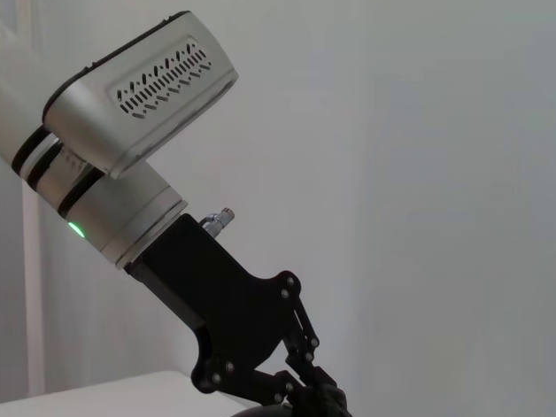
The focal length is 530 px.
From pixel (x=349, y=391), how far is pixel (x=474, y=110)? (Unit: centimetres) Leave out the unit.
32.8
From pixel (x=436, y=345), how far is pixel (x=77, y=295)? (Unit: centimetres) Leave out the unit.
93.8
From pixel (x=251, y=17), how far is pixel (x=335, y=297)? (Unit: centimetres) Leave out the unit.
38.0
